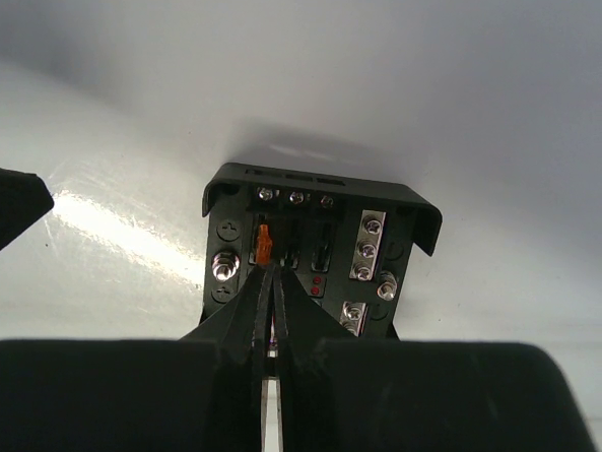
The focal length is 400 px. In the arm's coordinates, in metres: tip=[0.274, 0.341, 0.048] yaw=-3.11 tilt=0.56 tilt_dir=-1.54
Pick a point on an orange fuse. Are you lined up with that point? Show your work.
Orange fuse: pixel (264, 242)
Where the gripper would land: (266, 262)
Gap right in the picture ≈ -0.001 m
Gap up in the picture ≈ 0.008 m
Picture right, in the arm's axes = (cos(yaw), sin(yaw)) = (cos(-3.11), sin(-3.11)) = (-1.000, -0.032)
Picture up, in the arm's axes = (-sin(yaw), cos(yaw)) = (0.032, -1.000)
Move = gap right * picture right + gap up * picture up = -0.001 * (-1.000, -0.032) + 0.008 * (0.032, -1.000) = (0.001, -0.008) m
Target = tip + move = (0.274, 0.341) + (0.001, -0.008) = (0.275, 0.333) m
Length of the move = sqrt(0.001^2 + (-0.008)^2) = 0.008 m
Lined up (within 0.02 m)? 0.008 < 0.02, so yes
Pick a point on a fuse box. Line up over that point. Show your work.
Fuse box: pixel (406, 212)
Where the gripper would land: (266, 262)
Gap right in the picture ≈ 0.057 m
Gap up in the picture ≈ 0.017 m
Picture right, in the arm's axes = (cos(yaw), sin(yaw)) = (cos(-3.11), sin(-3.11)) = (-1.000, -0.032)
Picture up, in the arm's axes = (-sin(yaw), cos(yaw)) = (0.032, -1.000)
Move = gap right * picture right + gap up * picture up = 0.057 * (-1.000, -0.032) + 0.017 * (0.032, -1.000) = (-0.056, -0.019) m
Target = tip + move = (0.274, 0.341) + (-0.056, -0.019) = (0.218, 0.322) m
Length of the move = sqrt((-0.056)^2 + (-0.019)^2) = 0.059 m
Lined up before moving (within 0.02 m)? 0.059 >= 0.02, so no
